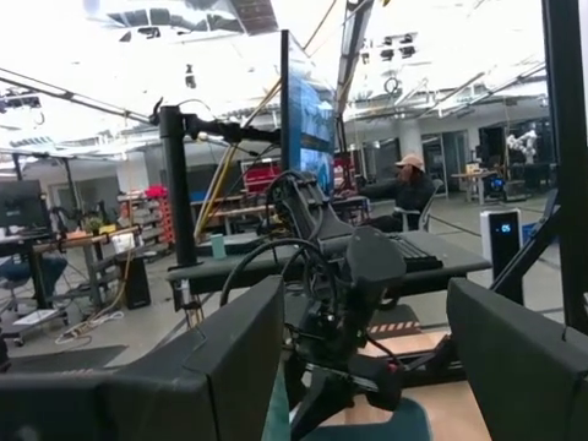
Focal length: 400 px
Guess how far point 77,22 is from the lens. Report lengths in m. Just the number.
3.512
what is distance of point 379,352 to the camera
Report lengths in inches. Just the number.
25.4
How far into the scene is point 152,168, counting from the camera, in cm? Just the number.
487.3
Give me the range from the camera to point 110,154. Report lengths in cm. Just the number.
483.9
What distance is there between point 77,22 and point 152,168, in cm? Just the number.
172.5
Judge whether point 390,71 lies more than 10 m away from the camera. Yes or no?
No
